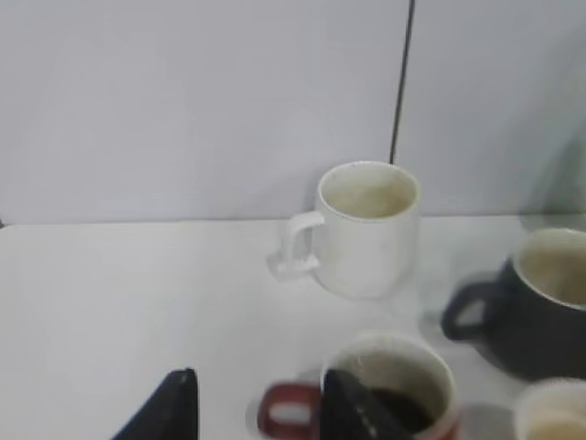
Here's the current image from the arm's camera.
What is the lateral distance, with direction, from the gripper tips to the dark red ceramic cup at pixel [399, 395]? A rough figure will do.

Right: 94 millimeters

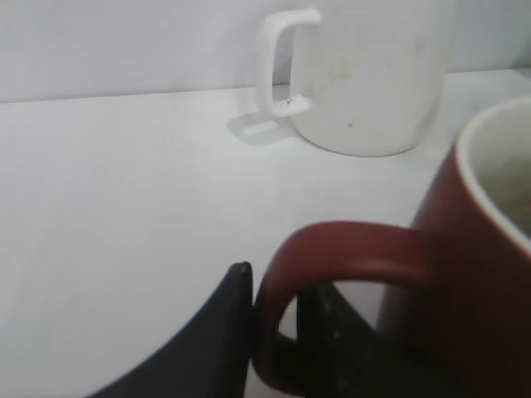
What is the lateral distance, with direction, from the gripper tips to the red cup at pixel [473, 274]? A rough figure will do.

Right: 35 millimeters

